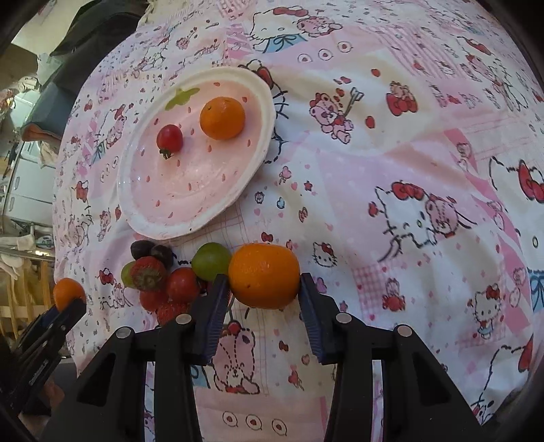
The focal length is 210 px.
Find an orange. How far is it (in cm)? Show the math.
Location: (263, 272)
Opposite edges: (228, 274), (299, 278)
Apparent span = √((299 - 228)² + (278 - 274)²) = 71 px
True span ≈ 3.9 cm
Depth = focal length · true span / apparent span = 210 · 3.9 / 71 = 11.5 cm
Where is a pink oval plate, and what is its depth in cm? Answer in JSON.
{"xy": [167, 198], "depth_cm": 20.5}
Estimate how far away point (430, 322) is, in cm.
9.1
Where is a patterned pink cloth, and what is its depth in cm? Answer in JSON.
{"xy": [399, 178], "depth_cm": 12.2}
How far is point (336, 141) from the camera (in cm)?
15.0
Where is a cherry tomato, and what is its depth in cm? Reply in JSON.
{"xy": [169, 137], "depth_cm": 19.1}
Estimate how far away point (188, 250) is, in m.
0.181
